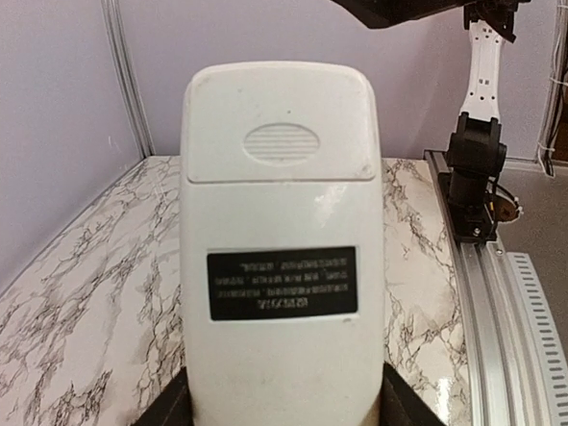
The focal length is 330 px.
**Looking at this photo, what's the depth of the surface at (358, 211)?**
The surface at (358, 211) sits about 8.1 centimeters away.

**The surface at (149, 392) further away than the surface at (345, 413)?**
Yes

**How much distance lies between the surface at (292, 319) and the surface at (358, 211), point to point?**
Around 3.2 centimeters.

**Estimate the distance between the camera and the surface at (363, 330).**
Maybe 7.8 centimeters.

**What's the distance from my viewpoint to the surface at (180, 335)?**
The depth is 35.0 centimeters.

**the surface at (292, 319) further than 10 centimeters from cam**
No

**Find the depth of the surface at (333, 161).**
Looks like 8.1 centimeters.

